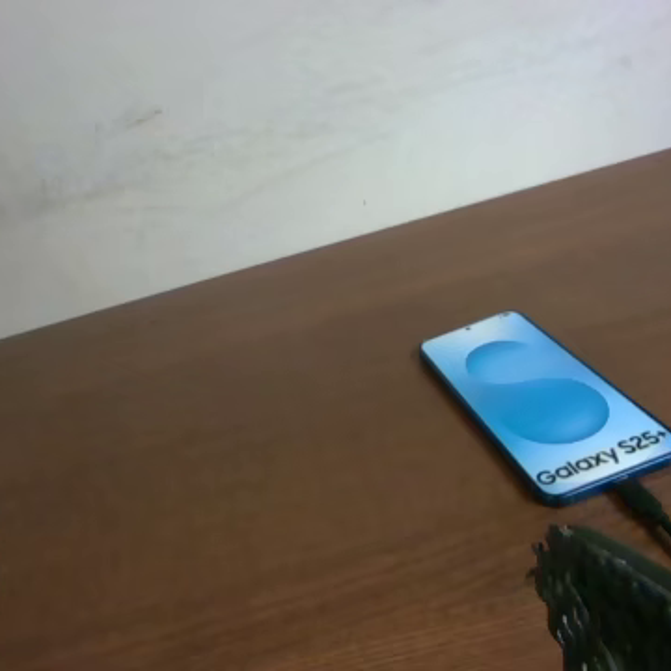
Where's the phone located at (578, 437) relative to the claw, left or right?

right

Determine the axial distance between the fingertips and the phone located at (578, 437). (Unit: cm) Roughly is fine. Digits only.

19

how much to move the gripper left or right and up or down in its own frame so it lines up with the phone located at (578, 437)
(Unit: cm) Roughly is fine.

right 16 / down 11

